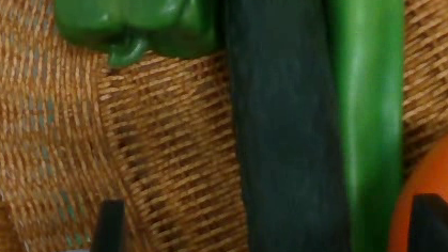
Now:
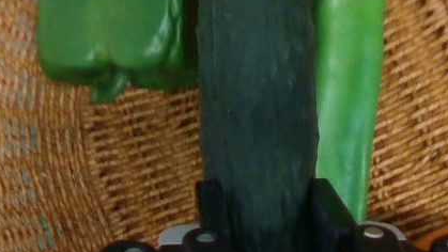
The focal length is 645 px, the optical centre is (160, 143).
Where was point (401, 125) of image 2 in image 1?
[423, 75]
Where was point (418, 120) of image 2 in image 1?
[440, 69]
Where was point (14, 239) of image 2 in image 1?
[36, 211]
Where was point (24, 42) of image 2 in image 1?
[37, 17]
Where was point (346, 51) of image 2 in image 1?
[363, 0]
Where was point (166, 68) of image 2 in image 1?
[181, 30]
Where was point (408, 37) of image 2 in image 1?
out of view
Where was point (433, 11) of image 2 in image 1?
out of view
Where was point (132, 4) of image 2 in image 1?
out of view
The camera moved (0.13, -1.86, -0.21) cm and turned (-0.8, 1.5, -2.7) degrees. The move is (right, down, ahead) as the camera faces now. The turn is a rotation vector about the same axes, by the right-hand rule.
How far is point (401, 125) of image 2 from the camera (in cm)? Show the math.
Same point in image 1: (423, 75)
Lens distortion: small
With the camera's turn undone = (423, 75) rotated by (0.8, -1.5, 2.7) degrees = (407, 79)
Shift in y = 79 − 125 = -46 px
Pixels from centre = 79 − 143 = -64 px
Depth = (focal length × move down − pixels from centre × move ahead) ÷ shift = (645 × (-1.86) − (-64) × (-0.21)) ÷ (-46) = (-1199.7 − 13.44) ÷ (-46) = -1213.14 ÷ (-46) = 26.4 cm
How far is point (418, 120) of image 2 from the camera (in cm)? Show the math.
Same point in image 1: (440, 69)
Lens distortion: small
With the camera's turn undone = (440, 69) rotated by (0.8, -1.5, 2.7) degrees = (424, 73)
Shift in y = 73 − 120 = -47 px
Pixels from centre = 73 − 143 = -70 px
Depth = (focal length × move down − pixels from centre × move ahead) ÷ shift = (645 × (-1.86) − (-70) × (-0.21)) ÷ (-47) = (-1199.7 − 14.7) ÷ (-47) = -1214.4 ÷ (-47) = 25.8 cm
